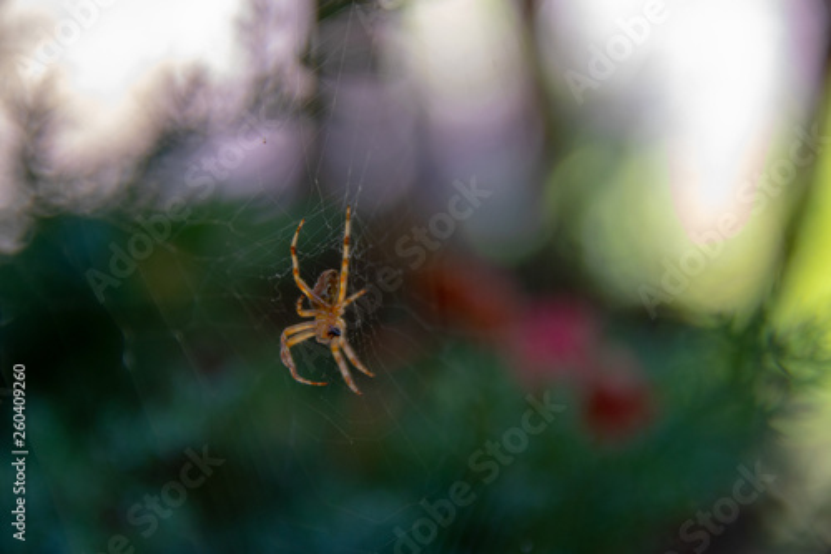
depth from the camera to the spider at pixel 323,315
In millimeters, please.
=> About 152 millimeters
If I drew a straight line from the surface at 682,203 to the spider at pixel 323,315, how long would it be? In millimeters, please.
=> About 75 millimeters
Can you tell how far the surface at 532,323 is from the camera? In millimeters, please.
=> About 90 millimeters
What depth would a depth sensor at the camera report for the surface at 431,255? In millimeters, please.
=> About 97 millimeters
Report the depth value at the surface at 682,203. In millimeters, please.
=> About 90 millimeters
